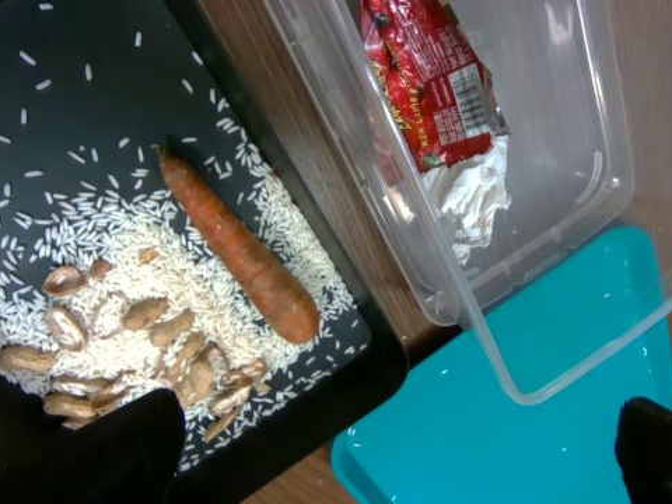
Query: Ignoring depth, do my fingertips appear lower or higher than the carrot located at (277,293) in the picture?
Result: lower
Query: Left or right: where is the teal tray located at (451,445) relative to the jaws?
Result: right
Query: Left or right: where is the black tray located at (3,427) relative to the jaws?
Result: left
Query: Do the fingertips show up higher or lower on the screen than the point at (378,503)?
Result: higher
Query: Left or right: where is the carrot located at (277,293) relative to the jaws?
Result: left
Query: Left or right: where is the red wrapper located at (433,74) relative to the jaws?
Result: right
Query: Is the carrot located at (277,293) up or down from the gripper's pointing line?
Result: down
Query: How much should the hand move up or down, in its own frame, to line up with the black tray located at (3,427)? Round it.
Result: 4 inches down
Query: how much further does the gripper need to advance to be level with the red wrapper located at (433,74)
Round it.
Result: 7 inches
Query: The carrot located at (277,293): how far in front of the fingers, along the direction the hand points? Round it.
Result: 6 inches
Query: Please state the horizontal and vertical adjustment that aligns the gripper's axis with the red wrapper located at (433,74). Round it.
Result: 1 inch to the right, then 2 inches up
